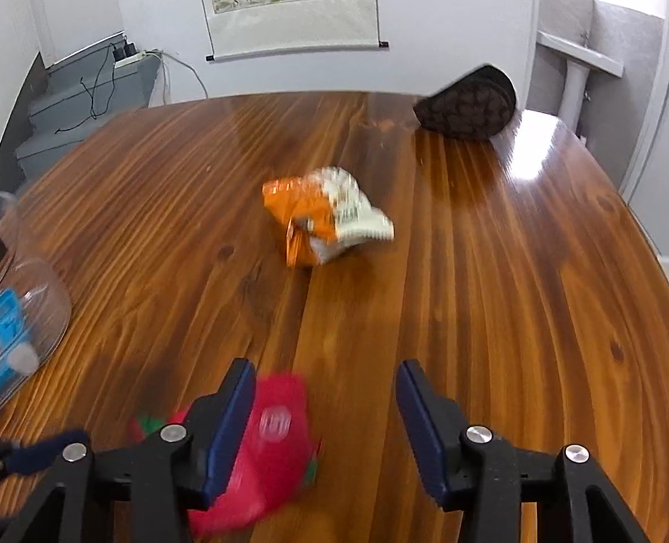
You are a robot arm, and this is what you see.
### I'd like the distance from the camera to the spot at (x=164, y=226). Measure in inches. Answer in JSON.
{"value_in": 13.1}

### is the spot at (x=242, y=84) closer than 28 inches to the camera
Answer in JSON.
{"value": false}

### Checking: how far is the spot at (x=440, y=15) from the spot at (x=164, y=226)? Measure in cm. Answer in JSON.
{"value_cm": 136.7}

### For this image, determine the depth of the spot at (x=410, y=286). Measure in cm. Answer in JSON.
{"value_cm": 26.1}

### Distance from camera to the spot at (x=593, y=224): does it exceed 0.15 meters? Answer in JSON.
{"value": true}

